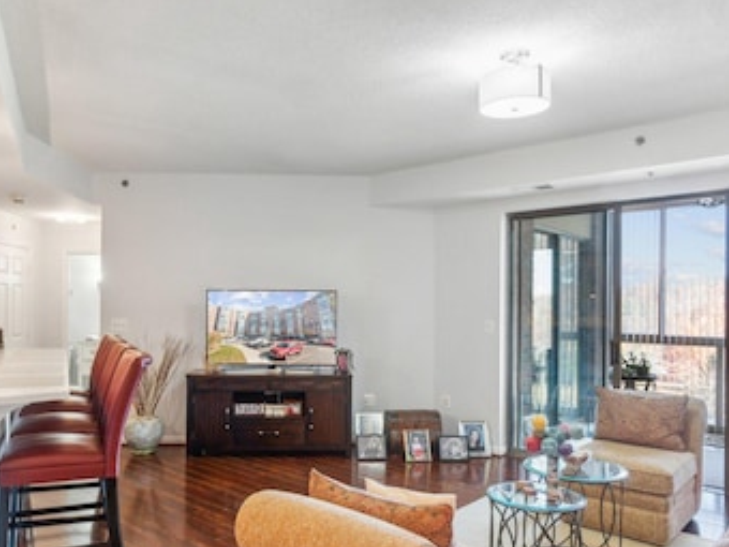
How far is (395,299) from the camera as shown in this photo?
20.1ft

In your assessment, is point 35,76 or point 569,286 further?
point 569,286

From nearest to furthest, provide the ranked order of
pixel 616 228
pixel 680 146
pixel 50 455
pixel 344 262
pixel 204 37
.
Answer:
pixel 50 455 → pixel 204 37 → pixel 680 146 → pixel 616 228 → pixel 344 262

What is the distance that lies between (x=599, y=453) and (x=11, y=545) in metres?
3.33

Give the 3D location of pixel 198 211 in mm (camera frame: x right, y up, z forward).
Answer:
(-1645, 597, 5960)

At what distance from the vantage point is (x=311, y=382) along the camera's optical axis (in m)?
5.45

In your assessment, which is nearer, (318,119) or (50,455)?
(50,455)

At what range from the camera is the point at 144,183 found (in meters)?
5.90

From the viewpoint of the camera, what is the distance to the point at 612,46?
10.2 ft

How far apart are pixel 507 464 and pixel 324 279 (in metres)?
2.45

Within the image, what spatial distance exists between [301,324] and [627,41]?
3664 mm

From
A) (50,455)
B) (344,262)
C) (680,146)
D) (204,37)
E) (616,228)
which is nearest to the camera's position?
(50,455)

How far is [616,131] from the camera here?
4.54 m

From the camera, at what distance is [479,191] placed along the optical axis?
5.35m

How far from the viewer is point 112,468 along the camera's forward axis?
251 cm

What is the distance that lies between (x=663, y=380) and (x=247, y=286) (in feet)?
12.4

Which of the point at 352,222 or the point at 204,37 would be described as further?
the point at 352,222

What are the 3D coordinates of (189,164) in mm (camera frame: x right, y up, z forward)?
(-1614, 990, 5587)

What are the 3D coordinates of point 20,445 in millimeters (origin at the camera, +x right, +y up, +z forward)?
(-1522, -761, 2579)

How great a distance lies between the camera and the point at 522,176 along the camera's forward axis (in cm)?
504

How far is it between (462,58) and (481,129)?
1.39m

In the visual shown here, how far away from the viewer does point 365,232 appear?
20.1 ft

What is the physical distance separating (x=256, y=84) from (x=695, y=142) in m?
2.91
